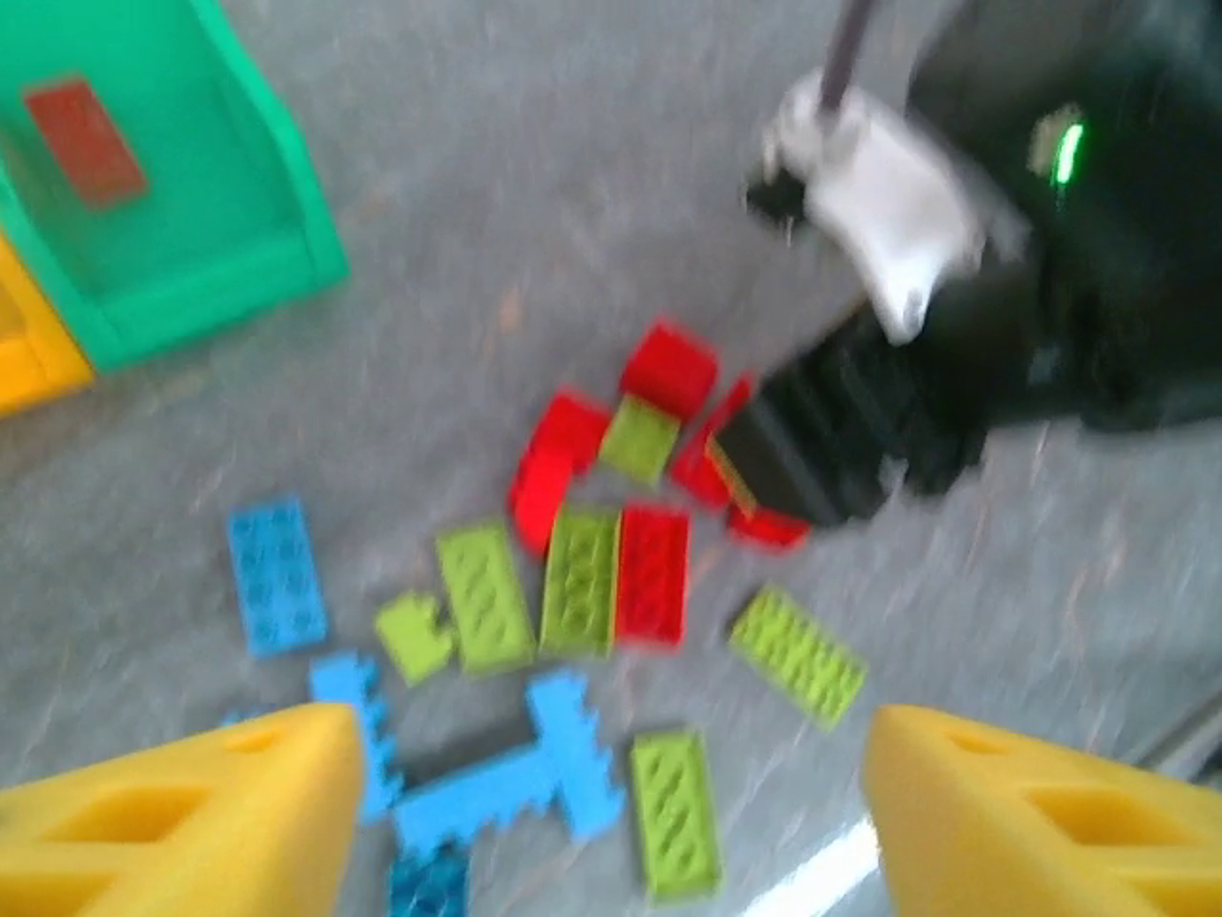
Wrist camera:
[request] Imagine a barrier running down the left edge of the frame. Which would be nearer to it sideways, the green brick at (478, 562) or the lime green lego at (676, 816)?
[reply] the green brick
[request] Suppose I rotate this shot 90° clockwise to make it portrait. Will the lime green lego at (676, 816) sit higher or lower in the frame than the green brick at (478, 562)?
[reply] lower
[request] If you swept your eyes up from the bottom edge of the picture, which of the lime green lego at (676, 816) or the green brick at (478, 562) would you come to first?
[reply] the lime green lego
